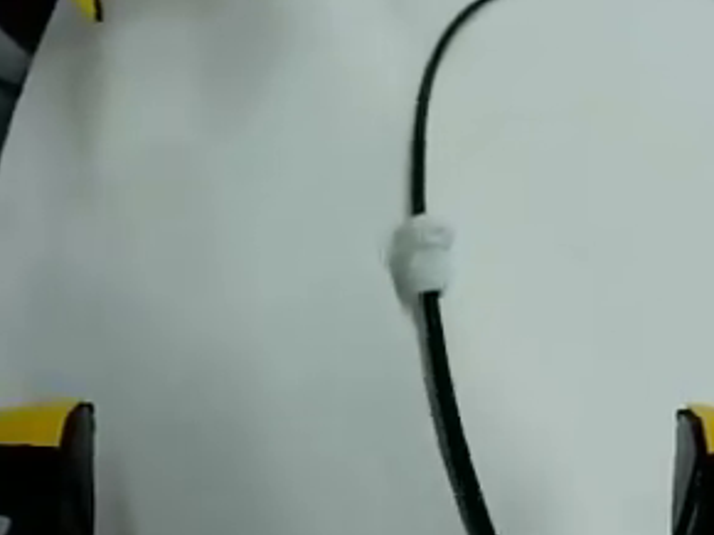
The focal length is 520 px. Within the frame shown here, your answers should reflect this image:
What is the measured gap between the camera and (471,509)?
6.71 inches

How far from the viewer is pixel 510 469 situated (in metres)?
0.178

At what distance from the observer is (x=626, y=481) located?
17.0cm

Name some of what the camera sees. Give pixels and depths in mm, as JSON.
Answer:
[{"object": "gland", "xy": [417, 257], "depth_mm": 221}]

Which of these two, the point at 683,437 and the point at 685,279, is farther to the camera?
the point at 685,279

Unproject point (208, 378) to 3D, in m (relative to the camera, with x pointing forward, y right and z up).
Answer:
(0.198, -0.058, -0.045)

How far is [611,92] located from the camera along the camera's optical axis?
272 mm

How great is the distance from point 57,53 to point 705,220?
424 millimetres

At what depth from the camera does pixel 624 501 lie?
167 millimetres

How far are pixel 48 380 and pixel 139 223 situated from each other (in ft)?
0.288

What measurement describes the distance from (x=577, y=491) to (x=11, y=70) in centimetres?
41.0

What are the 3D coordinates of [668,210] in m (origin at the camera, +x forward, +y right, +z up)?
(0.230, 0.157, 0.022)

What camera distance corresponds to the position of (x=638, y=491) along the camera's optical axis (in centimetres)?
16.8

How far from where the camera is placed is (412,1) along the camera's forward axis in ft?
1.052

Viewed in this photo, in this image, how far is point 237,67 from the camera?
288mm

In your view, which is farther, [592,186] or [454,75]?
[454,75]

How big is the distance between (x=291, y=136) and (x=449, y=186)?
8.4 centimetres

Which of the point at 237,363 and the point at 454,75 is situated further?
the point at 454,75
